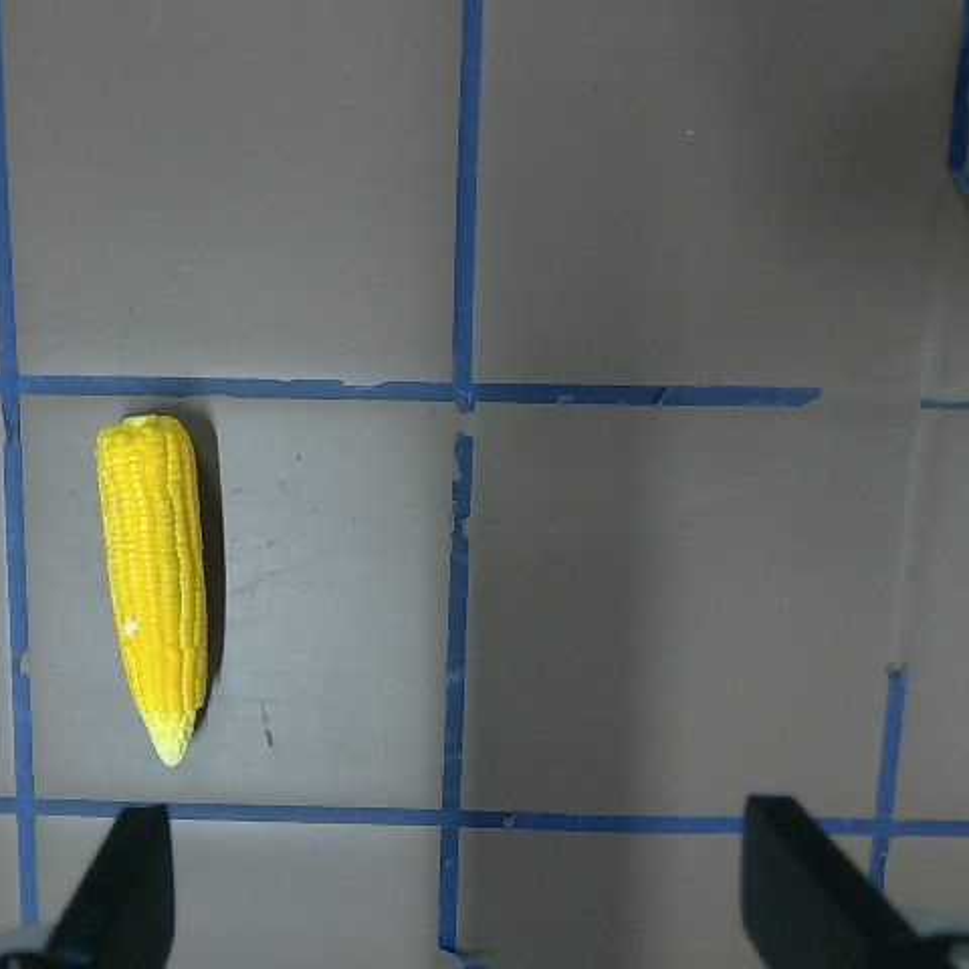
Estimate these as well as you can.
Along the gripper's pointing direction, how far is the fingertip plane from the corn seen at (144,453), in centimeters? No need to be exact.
30 centimeters.

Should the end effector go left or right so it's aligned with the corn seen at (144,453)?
Left.

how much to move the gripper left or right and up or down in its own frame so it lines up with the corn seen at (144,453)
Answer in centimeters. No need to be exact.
13 centimeters to the left, then 4 centimeters up.

